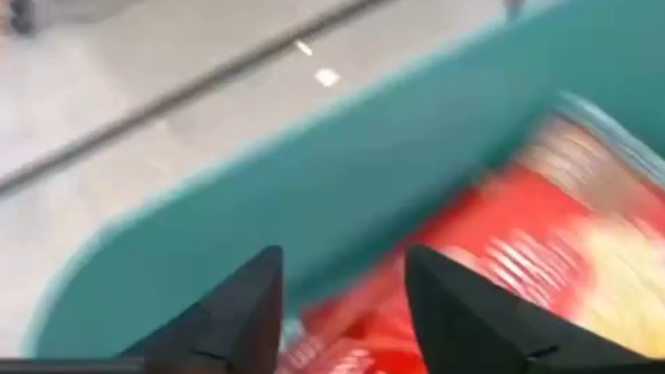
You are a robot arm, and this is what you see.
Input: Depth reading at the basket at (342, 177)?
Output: About 18.2 cm.
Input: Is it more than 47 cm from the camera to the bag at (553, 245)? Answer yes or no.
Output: No.
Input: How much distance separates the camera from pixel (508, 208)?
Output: About 20.7 cm.
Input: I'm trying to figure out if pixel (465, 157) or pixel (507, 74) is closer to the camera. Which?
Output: Pixel (507, 74).
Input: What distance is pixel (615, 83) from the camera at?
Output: About 19.6 cm.
